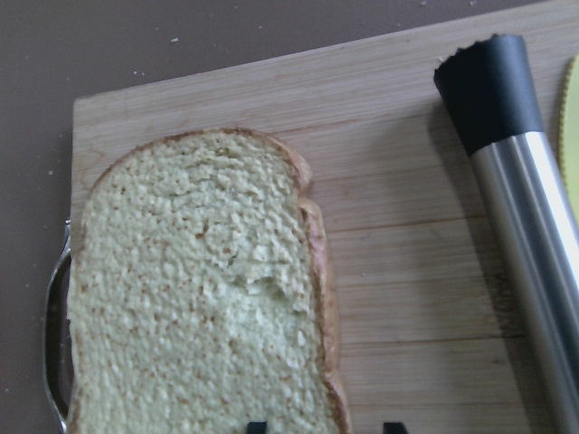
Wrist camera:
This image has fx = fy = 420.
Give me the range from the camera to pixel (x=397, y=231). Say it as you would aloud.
Seventeen centimetres.
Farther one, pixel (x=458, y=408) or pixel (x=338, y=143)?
Pixel (x=338, y=143).
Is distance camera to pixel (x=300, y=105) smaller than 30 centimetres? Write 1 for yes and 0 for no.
1
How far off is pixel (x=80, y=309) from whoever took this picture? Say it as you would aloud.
Eighteen centimetres.
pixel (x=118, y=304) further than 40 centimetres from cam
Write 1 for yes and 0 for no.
0
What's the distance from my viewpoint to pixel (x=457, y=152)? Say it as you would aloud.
Seventeen centimetres.
